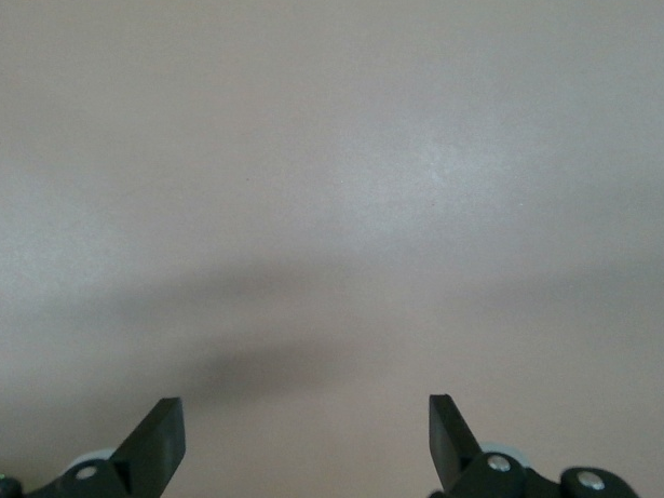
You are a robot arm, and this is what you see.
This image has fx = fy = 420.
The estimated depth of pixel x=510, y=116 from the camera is 36.6 cm.
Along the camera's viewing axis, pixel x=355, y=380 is 37.8 cm out.
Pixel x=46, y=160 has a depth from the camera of 36.4 cm.
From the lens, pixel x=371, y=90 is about 36.4 cm away.
